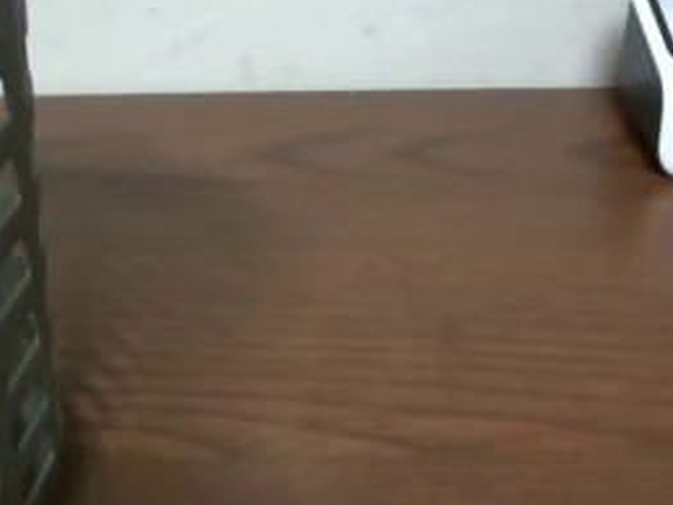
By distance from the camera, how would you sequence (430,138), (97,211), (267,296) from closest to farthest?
1. (267,296)
2. (97,211)
3. (430,138)

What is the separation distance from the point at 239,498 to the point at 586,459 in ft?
0.42

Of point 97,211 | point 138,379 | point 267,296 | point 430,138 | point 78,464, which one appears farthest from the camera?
point 430,138

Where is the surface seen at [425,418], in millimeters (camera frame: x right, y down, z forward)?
(35, 65, 334)

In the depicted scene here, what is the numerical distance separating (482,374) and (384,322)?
54 millimetres

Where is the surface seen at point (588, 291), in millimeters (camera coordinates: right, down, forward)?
(120, 18, 398)

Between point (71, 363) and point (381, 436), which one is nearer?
point (381, 436)

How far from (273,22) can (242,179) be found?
13.6 cm

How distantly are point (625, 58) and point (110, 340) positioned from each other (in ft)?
1.23

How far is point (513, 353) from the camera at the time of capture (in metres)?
0.36

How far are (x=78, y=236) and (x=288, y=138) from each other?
0.504 ft

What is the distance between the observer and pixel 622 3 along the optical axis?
1.838 feet

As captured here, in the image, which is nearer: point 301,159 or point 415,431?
point 415,431

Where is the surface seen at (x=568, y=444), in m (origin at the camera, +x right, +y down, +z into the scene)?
(0.088, 0.073, 0.320)

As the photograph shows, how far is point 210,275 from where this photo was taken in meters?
0.42

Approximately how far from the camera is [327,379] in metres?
0.35

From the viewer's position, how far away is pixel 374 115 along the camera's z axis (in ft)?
1.85

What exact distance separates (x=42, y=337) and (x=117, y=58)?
15.03 inches

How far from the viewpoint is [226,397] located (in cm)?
34.6

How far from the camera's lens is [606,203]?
463 mm

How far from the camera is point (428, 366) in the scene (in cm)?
35.8

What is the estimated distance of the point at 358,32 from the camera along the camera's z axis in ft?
1.87

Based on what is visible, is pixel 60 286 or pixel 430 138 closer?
pixel 60 286
